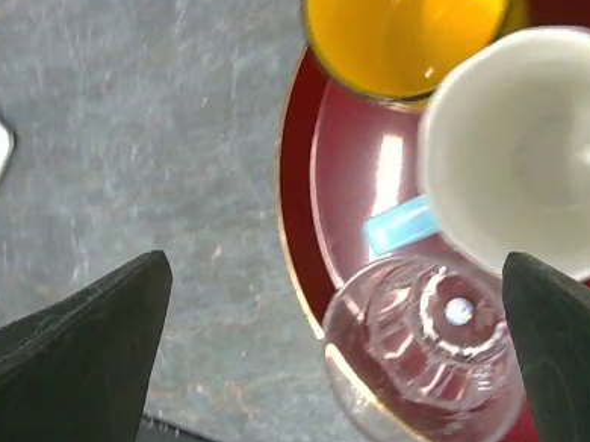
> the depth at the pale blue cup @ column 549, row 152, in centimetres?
It's roughly 19.1 cm from the lens.
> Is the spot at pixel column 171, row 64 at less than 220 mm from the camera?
no
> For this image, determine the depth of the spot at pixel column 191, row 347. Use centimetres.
Approximately 40.5 cm.
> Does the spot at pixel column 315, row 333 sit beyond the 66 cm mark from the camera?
no
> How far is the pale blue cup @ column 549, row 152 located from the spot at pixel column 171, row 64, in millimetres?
It's about 274 mm.
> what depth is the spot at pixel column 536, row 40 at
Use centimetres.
Maybe 17.8 cm.
